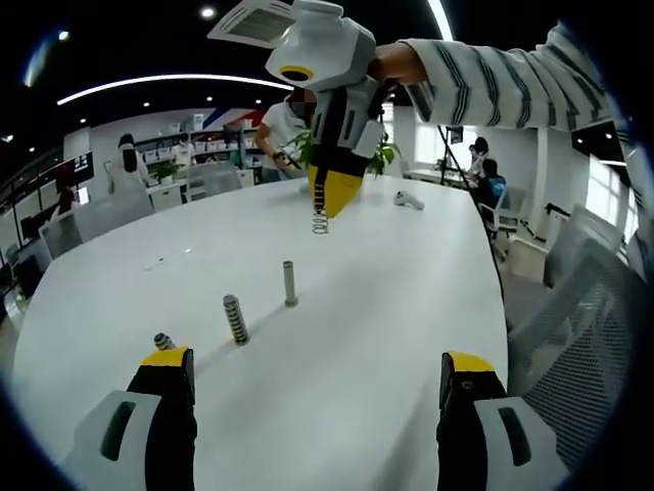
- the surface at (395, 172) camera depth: 431.6 centimeters
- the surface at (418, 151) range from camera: 481.9 centimeters
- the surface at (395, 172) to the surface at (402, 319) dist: 475.8 centimeters
